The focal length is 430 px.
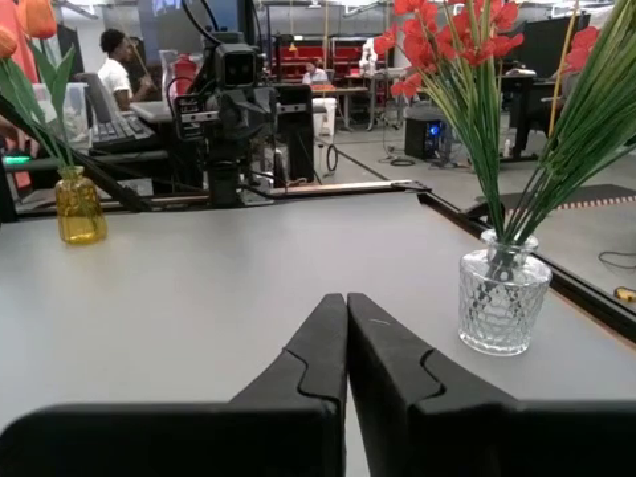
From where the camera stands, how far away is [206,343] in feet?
1.304

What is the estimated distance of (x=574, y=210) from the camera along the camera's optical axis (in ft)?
12.587

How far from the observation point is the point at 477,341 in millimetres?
394

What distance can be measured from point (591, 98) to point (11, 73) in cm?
61.2

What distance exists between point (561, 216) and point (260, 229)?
3671 mm

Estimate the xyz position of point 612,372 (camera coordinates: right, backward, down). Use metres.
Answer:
(0.247, -0.360, 0.113)

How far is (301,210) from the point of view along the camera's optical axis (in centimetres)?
78.9

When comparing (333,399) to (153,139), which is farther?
(153,139)

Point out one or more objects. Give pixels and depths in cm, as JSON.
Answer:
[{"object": "yellow vase", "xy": [80, 210], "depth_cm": 64.0}]

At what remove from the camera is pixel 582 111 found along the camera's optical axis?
293 mm

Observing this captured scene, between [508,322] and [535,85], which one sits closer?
[508,322]

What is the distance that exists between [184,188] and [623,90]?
0.922m

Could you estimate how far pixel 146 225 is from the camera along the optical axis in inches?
28.11

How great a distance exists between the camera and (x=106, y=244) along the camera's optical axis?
638 millimetres

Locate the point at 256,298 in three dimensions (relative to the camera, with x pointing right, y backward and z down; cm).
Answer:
(-6.9, -47.7, 6.8)

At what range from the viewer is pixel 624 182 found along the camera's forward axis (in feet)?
14.992

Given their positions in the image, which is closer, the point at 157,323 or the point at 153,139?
the point at 157,323

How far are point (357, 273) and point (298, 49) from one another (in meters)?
4.885
